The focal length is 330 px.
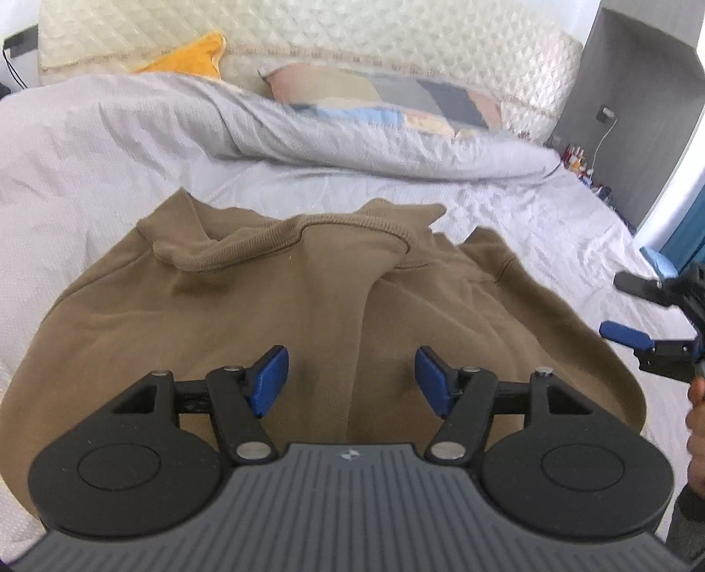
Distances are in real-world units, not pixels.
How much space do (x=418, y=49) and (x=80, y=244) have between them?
91.7 centimetres

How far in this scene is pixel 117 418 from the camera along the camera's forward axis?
0.06 m

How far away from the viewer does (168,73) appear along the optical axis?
475mm

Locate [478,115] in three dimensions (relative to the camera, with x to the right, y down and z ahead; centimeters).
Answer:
(35.1, -45.8, 79.8)

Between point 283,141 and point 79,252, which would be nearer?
point 79,252

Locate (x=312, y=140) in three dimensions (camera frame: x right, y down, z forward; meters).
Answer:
(-0.065, -0.222, 0.496)

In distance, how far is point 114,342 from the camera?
0.596 feet

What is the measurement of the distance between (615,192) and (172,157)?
166.3cm

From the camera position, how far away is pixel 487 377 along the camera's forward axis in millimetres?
93

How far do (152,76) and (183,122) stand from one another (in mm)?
172

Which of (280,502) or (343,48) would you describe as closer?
(280,502)

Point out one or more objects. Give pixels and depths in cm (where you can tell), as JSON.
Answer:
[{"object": "cable", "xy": [603, 138]}, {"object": "quilted headboard", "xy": [352, 34], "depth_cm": 69.4}, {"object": "brown sweatshirt", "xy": [308, 286]}, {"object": "grey duvet", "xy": [131, 131], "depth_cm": 42.3}, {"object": "yellow cushion", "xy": [190, 55], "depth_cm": 55.8}, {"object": "patchwork pillow", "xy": [388, 101]}]

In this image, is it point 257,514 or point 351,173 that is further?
point 351,173

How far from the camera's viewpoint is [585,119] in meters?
1.06

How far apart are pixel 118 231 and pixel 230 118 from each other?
26.2cm

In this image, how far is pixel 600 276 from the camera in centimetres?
53.9

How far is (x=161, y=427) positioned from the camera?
0.201 feet

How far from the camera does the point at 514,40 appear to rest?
764mm
